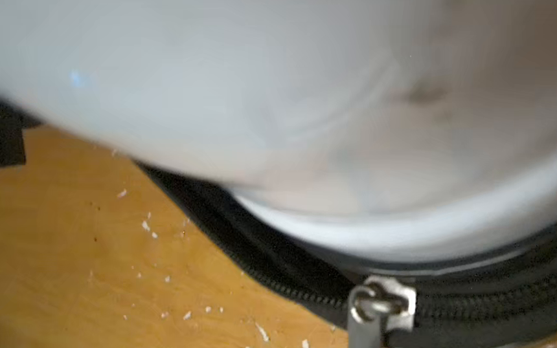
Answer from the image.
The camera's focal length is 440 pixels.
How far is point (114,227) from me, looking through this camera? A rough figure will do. 16 inches
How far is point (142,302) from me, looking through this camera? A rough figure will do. 14 inches
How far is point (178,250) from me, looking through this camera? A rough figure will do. 14 inches
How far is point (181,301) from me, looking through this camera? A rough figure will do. 13 inches
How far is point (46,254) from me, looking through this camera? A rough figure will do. 18 inches
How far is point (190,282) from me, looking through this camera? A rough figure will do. 13 inches
